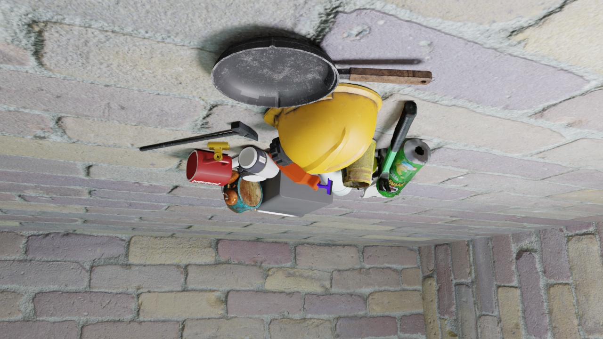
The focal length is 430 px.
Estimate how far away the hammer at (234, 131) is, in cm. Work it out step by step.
Edges: (139, 147), (258, 136)
Physical size parallel to the image plane ≈ 28.6 cm
Size in the image = √((258 − 139)² + (147 − 136)²) = 120 px
Distance from the camera = focal length × physical size / size in the image = 430 × 28.6 / 120 = 102.5 cm
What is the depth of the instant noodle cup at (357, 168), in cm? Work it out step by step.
Edges: (342, 178), (376, 145)
Physical size parallel to the image plane ≈ 11.6 cm
Size in the image = √((376 − 342)² + (178 − 145)²) = 47 px
Distance from the camera = focal length × physical size / size in the image = 430 × 11.6 / 47 = 106.1 cm
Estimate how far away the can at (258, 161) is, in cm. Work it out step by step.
Edges: (239, 168), (279, 169)
Physical size parallel to the image plane ≈ 10.5 cm
Size in the image = √((279 − 239)² + (169 − 168)²) = 40 px
Distance from the camera = focal length × physical size / size in the image = 430 × 10.5 / 40 = 112.9 cm
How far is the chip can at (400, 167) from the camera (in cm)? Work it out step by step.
Edges: (422, 140), (385, 197)
Physical size parallel to the image plane ≈ 17.6 cm
Size in the image = √((422 − 385)² + (197 − 140)²) = 68 px
Distance from the camera = focal length × physical size / size in the image = 430 × 17.6 / 68 = 111.3 cm
